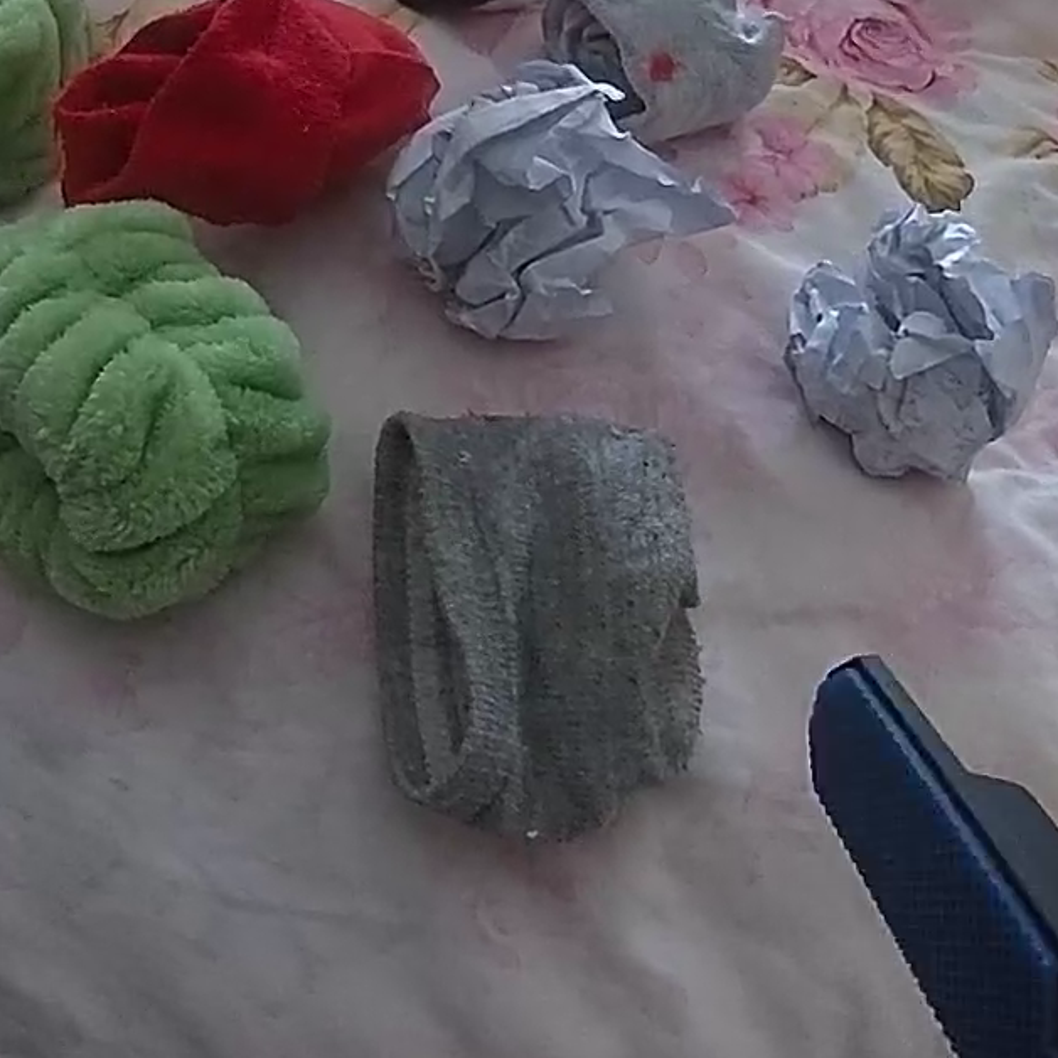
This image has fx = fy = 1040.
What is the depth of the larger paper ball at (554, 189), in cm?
23.8
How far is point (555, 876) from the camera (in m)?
0.180
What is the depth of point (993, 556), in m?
0.210
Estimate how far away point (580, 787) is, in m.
0.166
